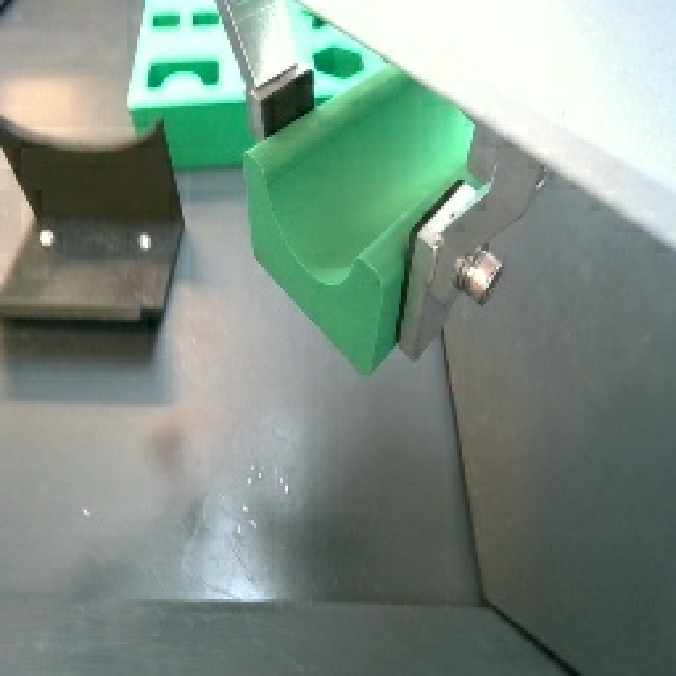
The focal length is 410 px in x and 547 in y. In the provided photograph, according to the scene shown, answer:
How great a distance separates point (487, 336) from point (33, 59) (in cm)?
52.8

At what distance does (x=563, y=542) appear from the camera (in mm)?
195

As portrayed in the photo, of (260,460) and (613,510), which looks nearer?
(613,510)

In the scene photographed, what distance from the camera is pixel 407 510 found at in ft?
0.798

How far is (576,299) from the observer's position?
0.751 ft

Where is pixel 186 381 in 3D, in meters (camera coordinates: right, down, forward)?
(-0.097, 0.022, 0.276)

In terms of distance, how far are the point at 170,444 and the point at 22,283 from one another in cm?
15.6

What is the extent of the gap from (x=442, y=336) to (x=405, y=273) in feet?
0.648

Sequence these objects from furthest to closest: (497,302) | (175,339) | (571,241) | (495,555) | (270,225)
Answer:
(175,339), (497,302), (571,241), (495,555), (270,225)

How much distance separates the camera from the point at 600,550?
183mm

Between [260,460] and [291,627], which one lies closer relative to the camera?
[291,627]

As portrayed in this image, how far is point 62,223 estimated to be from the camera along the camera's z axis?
12.98 inches

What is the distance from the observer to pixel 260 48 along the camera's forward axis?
13.6 centimetres

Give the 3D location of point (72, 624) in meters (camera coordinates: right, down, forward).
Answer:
(-0.120, 0.100, 0.189)

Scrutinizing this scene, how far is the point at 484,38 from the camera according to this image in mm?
66

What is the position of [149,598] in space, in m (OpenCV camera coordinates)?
(-0.095, 0.103, 0.215)

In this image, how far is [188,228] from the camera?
34.4cm

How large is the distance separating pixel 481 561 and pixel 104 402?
0.789 ft

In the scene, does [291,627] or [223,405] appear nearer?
[291,627]

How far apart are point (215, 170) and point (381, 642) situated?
12.67 inches

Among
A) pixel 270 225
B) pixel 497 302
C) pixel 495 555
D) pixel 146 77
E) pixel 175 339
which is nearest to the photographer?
pixel 270 225

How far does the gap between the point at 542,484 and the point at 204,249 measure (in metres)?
0.268

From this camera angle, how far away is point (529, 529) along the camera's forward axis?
20.9 centimetres
